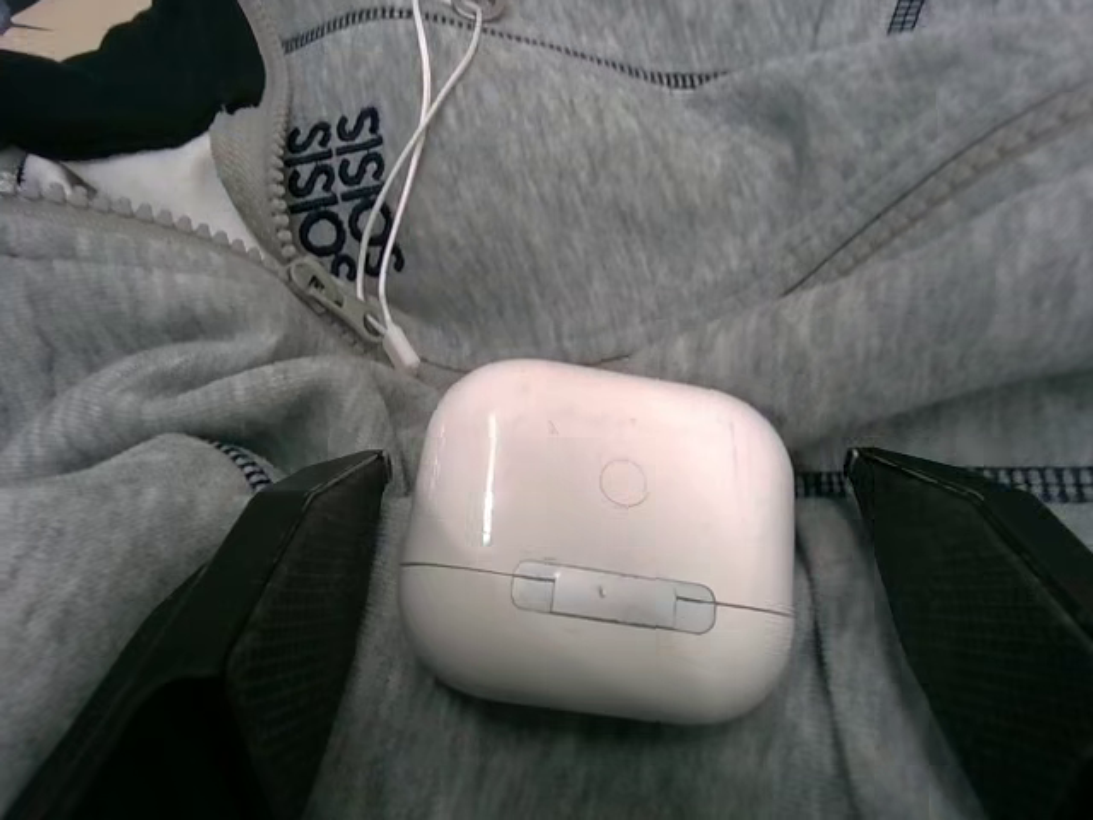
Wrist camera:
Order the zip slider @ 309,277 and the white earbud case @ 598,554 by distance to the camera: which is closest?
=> The white earbud case, I think.
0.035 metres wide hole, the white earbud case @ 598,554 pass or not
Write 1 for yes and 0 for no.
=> 0
